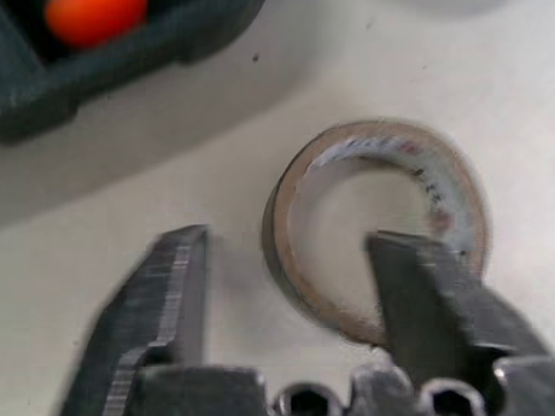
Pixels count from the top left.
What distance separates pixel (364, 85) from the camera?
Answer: 13.3 cm
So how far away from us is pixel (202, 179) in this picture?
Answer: 12.0 cm
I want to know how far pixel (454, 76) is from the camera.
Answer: 13.7 cm
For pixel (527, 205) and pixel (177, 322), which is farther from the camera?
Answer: pixel (527, 205)
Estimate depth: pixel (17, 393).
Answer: 10.5 cm
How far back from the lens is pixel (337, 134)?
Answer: 11.6 cm
